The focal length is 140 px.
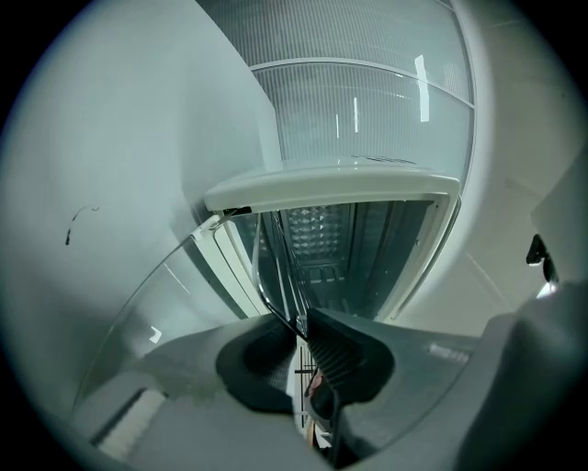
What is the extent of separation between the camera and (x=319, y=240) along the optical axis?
42.6cm

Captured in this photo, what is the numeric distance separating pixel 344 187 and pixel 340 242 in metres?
0.345

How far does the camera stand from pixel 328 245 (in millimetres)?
434

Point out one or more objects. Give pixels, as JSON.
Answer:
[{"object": "glass door", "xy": [157, 314]}]

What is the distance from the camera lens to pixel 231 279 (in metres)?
0.134

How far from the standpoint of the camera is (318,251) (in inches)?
17.72

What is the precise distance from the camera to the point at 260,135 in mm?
348

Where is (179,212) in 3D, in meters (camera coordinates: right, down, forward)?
(-0.102, -0.022, 0.098)

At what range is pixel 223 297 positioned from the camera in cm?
14.7

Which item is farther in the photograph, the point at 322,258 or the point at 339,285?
the point at 322,258

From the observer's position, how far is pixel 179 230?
0.322 feet

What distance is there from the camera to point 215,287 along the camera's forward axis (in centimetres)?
13.6

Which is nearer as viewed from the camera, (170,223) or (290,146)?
(170,223)

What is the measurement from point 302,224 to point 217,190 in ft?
0.996

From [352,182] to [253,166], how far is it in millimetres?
274

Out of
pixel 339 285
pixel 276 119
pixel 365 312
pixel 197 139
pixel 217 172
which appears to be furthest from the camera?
pixel 276 119

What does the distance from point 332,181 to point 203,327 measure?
175mm

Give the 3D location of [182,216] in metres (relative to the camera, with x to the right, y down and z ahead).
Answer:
(-0.101, -0.019, 0.101)
